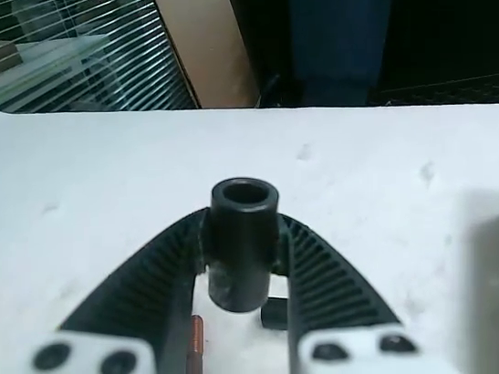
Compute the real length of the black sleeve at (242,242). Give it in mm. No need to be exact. Roughly 43 mm at its longest.
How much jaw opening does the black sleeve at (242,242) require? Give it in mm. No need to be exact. Approximately 23 mm.
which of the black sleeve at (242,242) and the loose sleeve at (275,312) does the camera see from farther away My answer is the loose sleeve.
